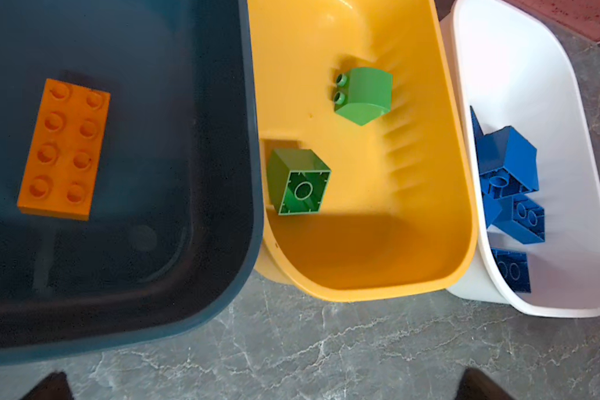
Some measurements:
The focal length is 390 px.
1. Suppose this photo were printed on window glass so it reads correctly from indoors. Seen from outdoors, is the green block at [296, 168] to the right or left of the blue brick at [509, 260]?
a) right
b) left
a
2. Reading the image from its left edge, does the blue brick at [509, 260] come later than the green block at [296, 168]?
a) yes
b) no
a
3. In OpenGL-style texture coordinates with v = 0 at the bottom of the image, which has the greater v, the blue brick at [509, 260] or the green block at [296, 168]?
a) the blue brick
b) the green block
b
